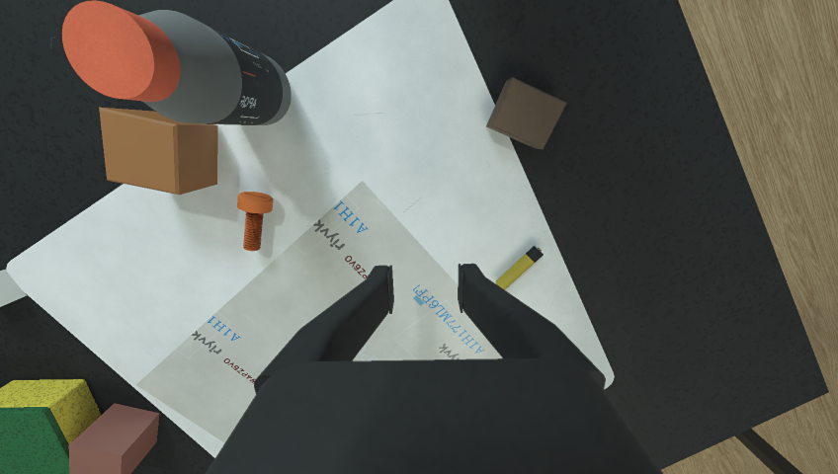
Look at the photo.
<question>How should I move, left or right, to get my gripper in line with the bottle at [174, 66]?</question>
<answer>Left</answer>
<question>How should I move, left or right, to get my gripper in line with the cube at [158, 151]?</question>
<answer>Left</answer>
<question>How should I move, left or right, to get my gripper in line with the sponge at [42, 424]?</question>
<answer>Left</answer>
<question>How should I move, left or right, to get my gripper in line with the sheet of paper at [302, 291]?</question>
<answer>Left</answer>
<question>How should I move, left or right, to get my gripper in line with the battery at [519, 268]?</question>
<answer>Right</answer>
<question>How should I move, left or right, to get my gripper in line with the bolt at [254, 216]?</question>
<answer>Left</answer>
